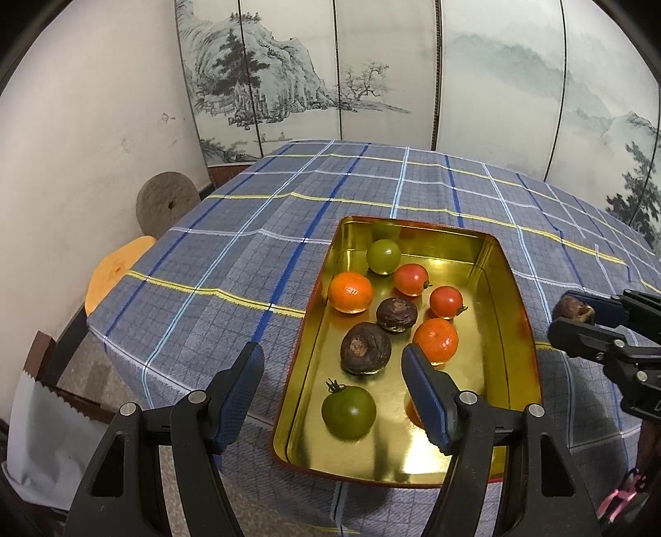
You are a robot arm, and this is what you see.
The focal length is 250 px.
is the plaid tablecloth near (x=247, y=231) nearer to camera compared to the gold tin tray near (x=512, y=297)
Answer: No
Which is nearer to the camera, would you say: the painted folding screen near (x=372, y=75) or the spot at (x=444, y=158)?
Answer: The spot at (x=444, y=158)
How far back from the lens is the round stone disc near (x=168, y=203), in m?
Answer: About 1.255 meters
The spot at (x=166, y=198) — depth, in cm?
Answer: About 123.5 centimeters
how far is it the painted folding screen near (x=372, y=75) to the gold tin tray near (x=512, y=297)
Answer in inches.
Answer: About 41.4 inches
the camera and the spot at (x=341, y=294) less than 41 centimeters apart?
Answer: Yes
